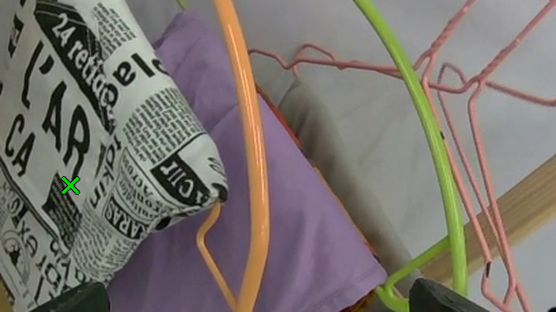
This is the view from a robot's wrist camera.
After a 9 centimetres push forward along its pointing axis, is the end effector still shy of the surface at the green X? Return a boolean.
true
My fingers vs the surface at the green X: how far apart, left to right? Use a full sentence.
The horizontal offset in the image from the tool tip to the surface at the green X is 13.1 centimetres to the left.
